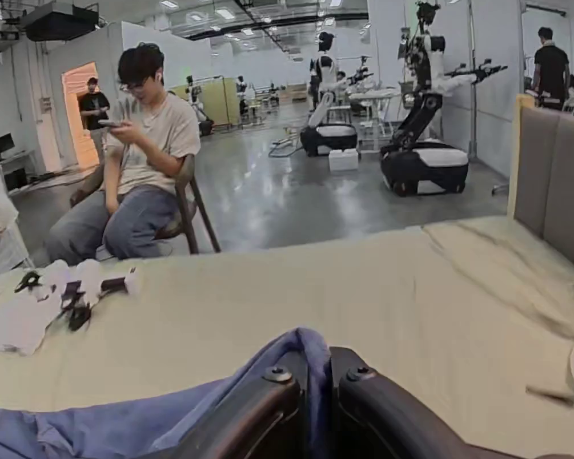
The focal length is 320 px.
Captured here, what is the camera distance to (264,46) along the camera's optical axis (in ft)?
21.947

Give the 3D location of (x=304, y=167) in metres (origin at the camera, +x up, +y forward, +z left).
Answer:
(0.699, 3.619, -0.188)

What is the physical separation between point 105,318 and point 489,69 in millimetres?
2571

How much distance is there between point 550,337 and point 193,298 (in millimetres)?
763

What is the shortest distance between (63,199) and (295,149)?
3.711 metres

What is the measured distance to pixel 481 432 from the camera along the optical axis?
33.4 centimetres

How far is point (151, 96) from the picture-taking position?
1.366m

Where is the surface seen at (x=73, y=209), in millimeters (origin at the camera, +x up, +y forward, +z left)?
(70, 1184, 896)

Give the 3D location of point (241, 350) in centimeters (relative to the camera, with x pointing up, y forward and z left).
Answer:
(-22.6, 58.0, 8.7)

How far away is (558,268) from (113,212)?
154.2 cm

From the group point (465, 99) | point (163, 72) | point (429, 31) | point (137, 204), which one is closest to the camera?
point (137, 204)

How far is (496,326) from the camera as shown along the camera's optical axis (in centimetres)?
50.0

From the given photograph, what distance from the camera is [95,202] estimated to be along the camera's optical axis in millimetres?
1264

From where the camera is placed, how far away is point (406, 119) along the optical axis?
2358 millimetres

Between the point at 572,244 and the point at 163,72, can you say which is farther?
the point at 163,72

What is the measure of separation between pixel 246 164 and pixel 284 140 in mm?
1074

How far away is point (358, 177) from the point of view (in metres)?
3.014

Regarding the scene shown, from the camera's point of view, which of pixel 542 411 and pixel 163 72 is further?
pixel 163 72

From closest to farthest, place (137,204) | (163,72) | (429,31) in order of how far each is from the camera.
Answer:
(137,204), (163,72), (429,31)

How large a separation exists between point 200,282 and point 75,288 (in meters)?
0.338

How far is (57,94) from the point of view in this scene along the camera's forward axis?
579.8 centimetres

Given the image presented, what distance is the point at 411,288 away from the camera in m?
0.661

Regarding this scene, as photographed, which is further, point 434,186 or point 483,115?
point 483,115
